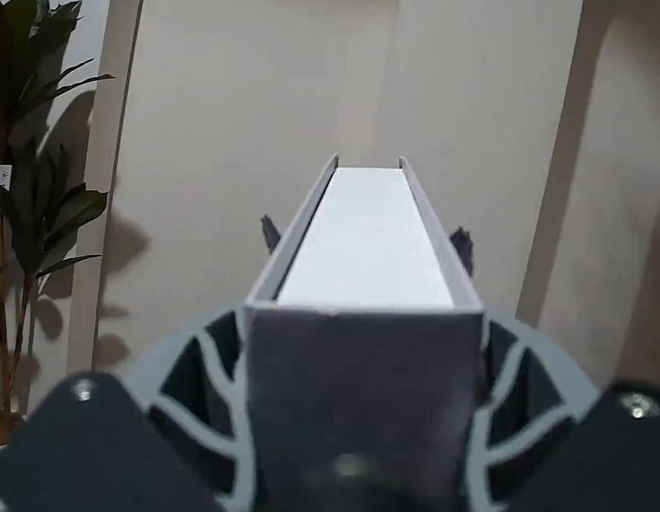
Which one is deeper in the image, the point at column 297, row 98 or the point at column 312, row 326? The point at column 297, row 98
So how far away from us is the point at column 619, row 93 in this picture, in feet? 5 ft
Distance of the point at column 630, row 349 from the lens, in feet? 6 ft
